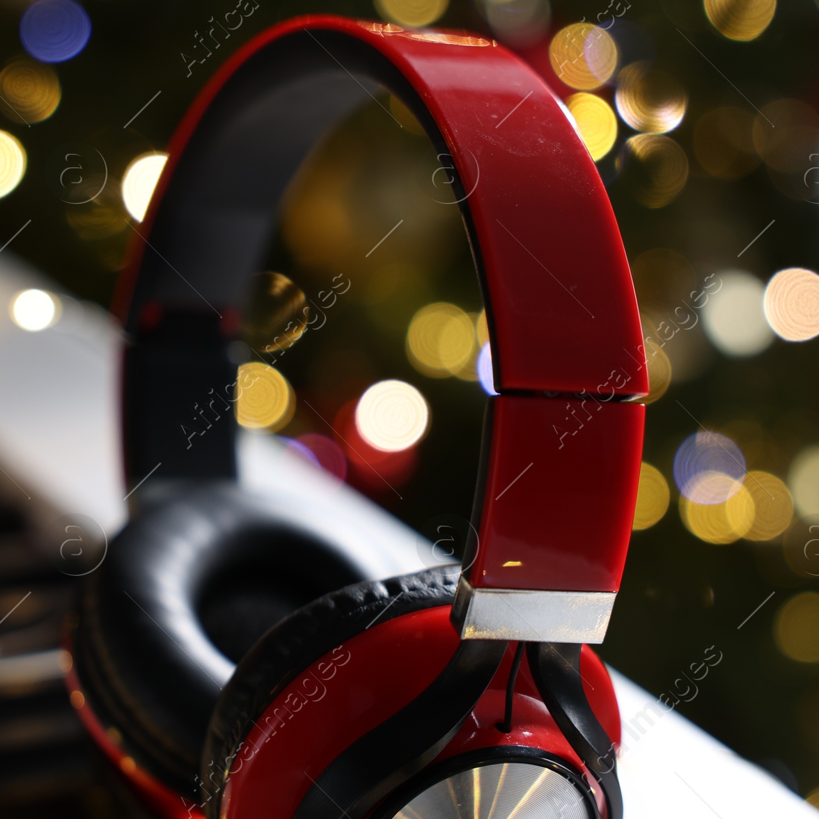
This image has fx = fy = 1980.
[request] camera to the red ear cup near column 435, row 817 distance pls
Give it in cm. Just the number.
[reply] 32.1
